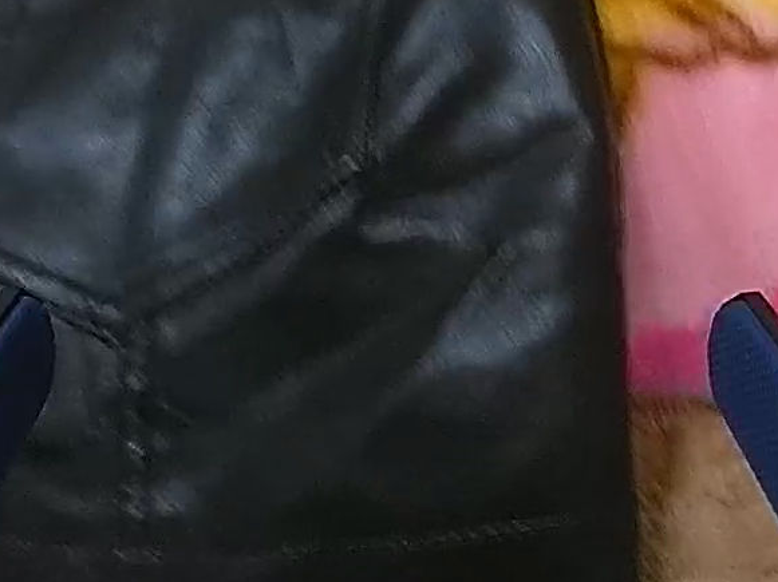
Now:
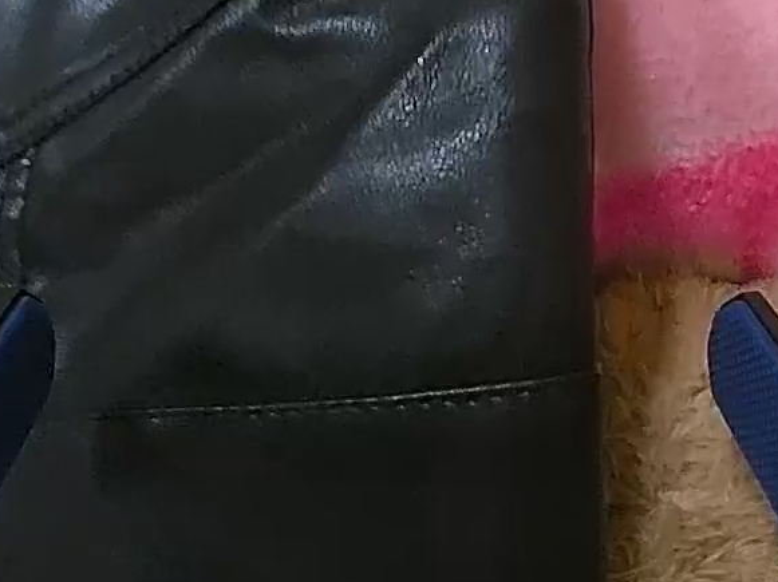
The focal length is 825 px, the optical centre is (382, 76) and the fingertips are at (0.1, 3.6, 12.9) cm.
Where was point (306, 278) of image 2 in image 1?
[410, 443]
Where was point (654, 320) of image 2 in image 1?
[663, 446]
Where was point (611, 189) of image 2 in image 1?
[635, 350]
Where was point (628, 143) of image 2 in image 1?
[645, 312]
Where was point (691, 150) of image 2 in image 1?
[694, 312]
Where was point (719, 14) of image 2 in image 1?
[719, 203]
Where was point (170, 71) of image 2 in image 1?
[275, 267]
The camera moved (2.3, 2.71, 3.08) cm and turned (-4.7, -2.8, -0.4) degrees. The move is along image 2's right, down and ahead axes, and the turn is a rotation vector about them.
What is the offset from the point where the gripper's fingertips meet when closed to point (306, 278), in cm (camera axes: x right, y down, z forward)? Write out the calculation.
Same point in image 1: (410, 443)
Lens distortion: significant, but it mostly cancels in the depth
With the camera's turn undone = (410, 443) rotated by (4.7, 2.8, 0.4) degrees = (447, 366)
Shift in x = 447 - 306 = 141 px
Pixels from centre = 447 - 382 = 65 px
Depth = (focal length * move right - pixels from centre * move ahead) / shift = (825 * 2.3 - 65 * 3.08) / 141 = (1897.5 - 200.2) / 141 = 1697.3 / 141 = 12.0 cm
Right of the camera = (x - centre x) * depth / focal length = (306 - 382) * 12.0 / 825 = -1.1 cm
Down from the camera = (y - centre y) * depth / focal length = (278 - 76) * 12.0 / 825 = 2.9 cm
Offset = (right, down, depth) - fingertips = (-1.1, 2.9, 12.0) - (0.1, 3.6, 12.9) = (-1.2, -0.7, -0.9) cm
Between the fingers? yes
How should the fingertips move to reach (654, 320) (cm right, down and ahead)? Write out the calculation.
Same point in image 1: (663, 446)
Lens distortion: too large to triangulate
Depth by eye ≈ 13.8 cm
Right of the camera ≈ 4.9 cm
Down from the camera ≈ 4.4 cm
Offset = (right, down, depth) - fingertips = (4.9, 4.4, 13.8) - (0.1, 3.6, 12.9) = (4.8, 0.8, 0.9) cm
Between the fingers? maybe
